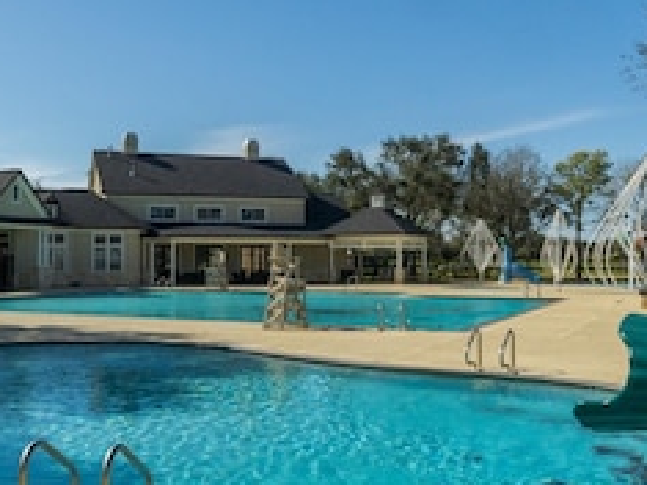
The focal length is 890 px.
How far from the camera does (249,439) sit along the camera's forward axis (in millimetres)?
10548

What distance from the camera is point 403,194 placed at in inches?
2502

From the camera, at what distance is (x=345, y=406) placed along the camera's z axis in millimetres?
12642

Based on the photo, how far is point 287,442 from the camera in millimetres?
10459

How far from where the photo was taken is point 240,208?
163 ft

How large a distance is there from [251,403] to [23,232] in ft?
97.9

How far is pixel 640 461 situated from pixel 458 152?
180 ft

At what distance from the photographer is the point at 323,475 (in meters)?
9.08

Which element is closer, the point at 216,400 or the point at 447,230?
the point at 216,400

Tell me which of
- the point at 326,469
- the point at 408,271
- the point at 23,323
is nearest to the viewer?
the point at 326,469

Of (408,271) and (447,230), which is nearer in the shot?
(408,271)

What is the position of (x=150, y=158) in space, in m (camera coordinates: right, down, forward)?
(-10.02, -4.75, 50.75)

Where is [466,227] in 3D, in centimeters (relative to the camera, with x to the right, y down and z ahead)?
(1000, -96, 6309)

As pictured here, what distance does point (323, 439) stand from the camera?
1064 centimetres

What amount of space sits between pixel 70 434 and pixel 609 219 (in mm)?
13531

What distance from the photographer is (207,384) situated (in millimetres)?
14388

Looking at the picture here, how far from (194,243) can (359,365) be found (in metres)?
32.4

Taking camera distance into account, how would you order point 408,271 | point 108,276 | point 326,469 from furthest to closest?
point 408,271, point 108,276, point 326,469

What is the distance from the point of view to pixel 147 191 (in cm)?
4799

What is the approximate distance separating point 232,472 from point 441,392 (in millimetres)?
5217

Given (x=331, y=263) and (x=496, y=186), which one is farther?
(x=496, y=186)

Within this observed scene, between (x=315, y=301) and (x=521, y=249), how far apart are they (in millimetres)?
33389

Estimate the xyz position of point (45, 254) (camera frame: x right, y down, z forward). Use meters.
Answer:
(-12.76, 0.61, 39.98)
